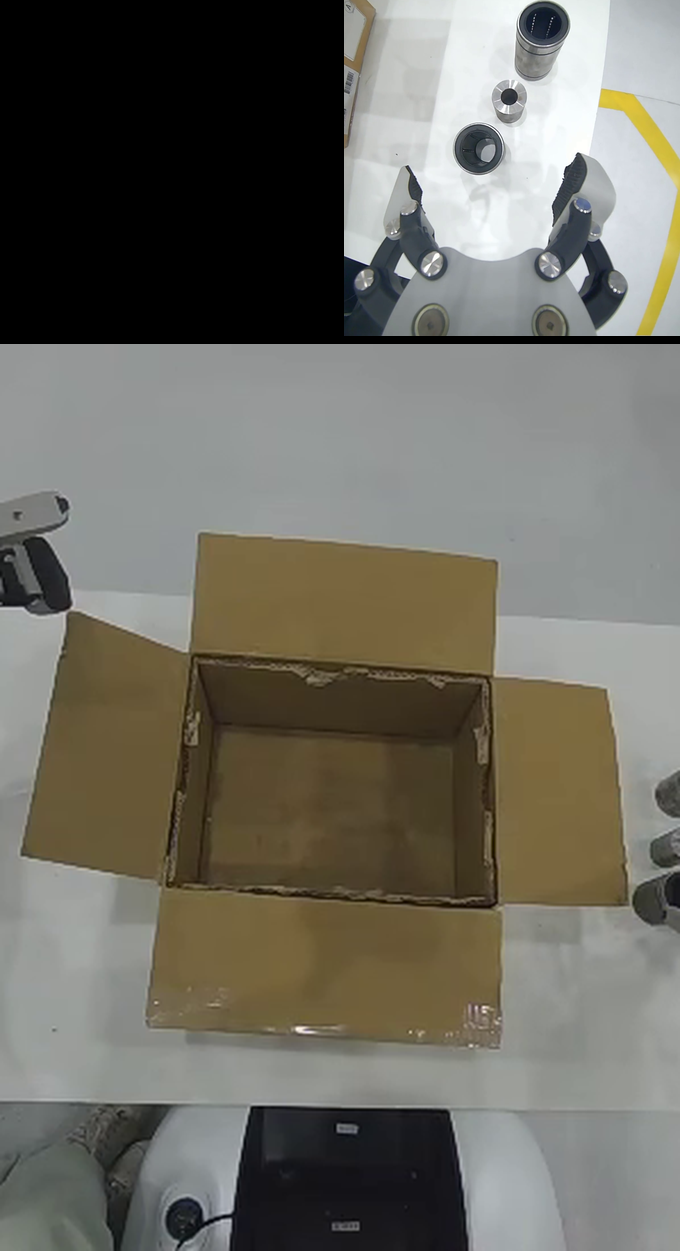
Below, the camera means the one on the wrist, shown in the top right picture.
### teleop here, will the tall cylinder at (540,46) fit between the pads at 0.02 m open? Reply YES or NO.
NO

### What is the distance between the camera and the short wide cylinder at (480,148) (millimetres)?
218 mm

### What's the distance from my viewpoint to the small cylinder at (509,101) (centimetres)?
17.3 cm

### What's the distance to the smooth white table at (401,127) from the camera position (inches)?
9.2 in

